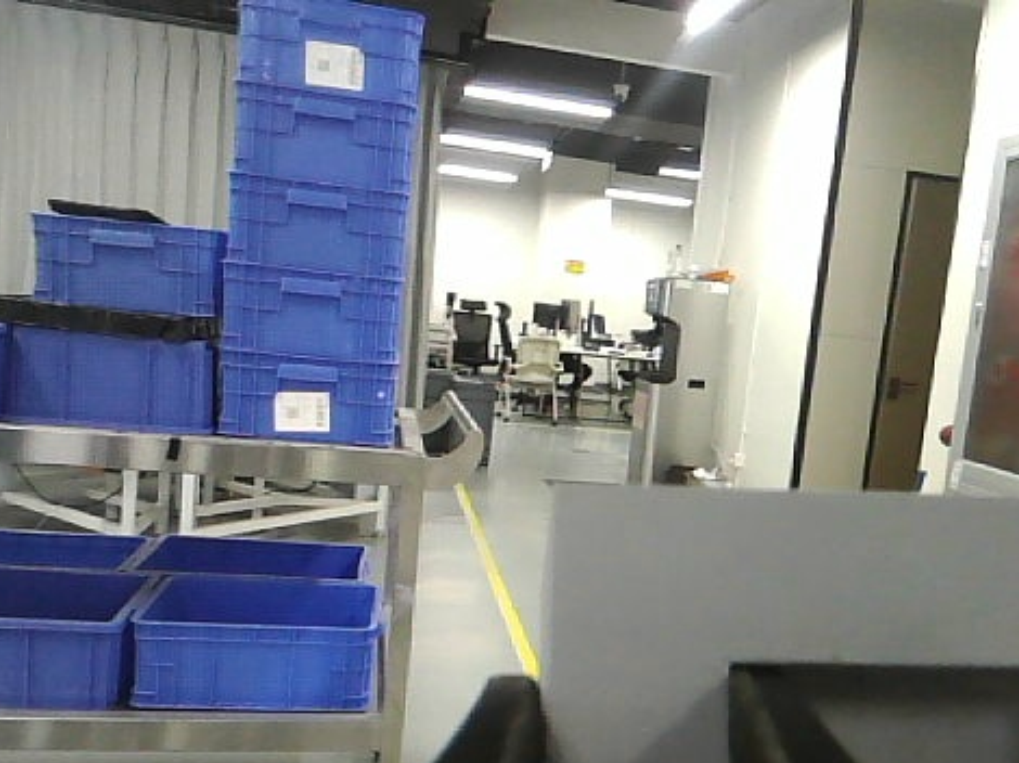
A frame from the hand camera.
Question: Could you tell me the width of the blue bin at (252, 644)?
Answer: 1.3 feet

